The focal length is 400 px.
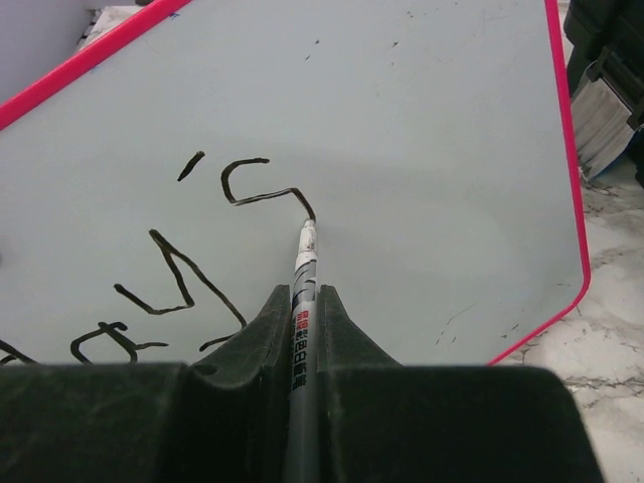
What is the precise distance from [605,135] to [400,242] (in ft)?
0.745

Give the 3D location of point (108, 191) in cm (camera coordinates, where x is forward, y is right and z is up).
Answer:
(15.1, -8.3, 2.0)

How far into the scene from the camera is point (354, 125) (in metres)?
0.169

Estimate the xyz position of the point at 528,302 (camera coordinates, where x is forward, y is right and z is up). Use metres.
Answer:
(0.274, 0.143, -0.041)

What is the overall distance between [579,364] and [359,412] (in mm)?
337

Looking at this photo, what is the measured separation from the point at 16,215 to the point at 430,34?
175 millimetres

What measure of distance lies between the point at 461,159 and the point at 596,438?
239mm

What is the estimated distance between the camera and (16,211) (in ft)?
0.472

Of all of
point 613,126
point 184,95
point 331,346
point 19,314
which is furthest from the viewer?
point 613,126

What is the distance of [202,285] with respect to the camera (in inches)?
7.24

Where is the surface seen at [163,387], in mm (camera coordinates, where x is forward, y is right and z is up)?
(36, -15, -13)

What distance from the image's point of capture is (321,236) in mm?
192

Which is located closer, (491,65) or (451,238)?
(491,65)

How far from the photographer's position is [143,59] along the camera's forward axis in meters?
0.133

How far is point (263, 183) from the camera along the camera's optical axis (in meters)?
0.169

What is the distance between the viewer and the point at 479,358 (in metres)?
0.288

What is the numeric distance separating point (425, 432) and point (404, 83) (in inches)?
6.25

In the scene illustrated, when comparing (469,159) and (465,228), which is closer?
(469,159)

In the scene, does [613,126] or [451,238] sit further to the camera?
[613,126]

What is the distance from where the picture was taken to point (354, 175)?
0.181m

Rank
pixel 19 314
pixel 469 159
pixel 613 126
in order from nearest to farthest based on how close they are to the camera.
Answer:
1. pixel 19 314
2. pixel 469 159
3. pixel 613 126

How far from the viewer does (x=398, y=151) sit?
18.2 centimetres

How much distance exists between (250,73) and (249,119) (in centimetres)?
1.7
